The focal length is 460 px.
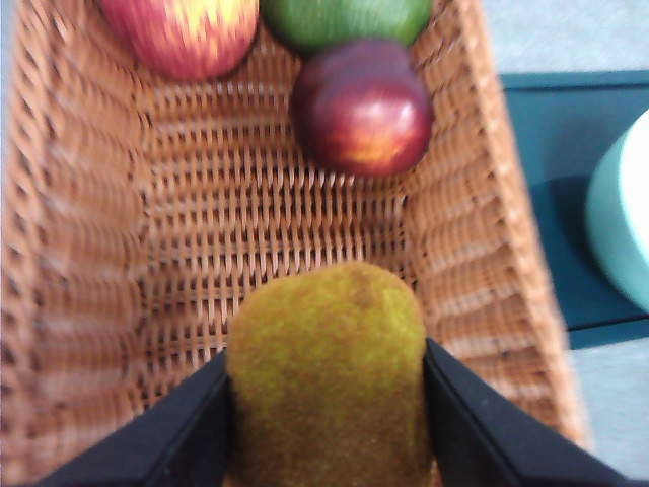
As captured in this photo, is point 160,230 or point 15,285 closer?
point 15,285

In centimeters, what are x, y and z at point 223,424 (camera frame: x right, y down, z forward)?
(-2.4, 3.9, 10.0)

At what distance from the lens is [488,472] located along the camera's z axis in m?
0.08

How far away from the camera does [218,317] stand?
0.21 m

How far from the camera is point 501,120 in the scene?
0.660 ft

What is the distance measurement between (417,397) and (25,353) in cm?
12.8

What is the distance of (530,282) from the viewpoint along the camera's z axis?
18.3 centimetres

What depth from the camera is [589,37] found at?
30.7cm

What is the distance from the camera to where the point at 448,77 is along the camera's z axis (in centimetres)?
22.0

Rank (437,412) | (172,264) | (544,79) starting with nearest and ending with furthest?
(437,412), (172,264), (544,79)

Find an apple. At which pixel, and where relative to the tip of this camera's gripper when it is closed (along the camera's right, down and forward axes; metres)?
(183, 37), offset (-0.064, -0.118, 0.073)

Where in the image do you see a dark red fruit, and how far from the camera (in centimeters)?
(364,108), 19.0 centimeters

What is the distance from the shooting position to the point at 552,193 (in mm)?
264

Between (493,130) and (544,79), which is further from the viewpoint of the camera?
(544,79)

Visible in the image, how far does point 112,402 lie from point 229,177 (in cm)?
11.2

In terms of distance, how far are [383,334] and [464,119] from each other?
14.6 cm

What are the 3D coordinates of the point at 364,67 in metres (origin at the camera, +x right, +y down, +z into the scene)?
(0.014, -0.075, 0.195)

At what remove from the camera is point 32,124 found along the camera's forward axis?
0.17 metres

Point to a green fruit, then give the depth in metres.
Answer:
(345, 17), 0.213 metres

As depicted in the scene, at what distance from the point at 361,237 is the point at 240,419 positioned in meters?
0.15
